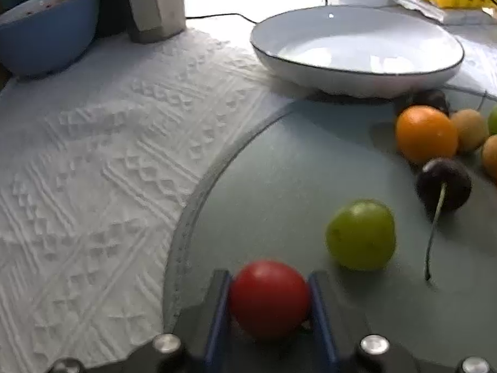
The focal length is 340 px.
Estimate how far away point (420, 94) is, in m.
0.196
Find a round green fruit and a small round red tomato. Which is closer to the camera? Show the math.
Round green fruit: at (360, 235), depth ≈ 12.3 cm
Small round red tomato: at (268, 299), depth ≈ 10.3 cm
Depths: 10.3 < 12.3
Closer to the camera: small round red tomato
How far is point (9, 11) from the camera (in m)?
0.276
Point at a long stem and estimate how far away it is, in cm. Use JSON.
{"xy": [444, 185], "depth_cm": 13.6}
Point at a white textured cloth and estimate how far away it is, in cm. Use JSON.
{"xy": [51, 173], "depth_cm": 19.3}
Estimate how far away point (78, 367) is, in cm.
6.6
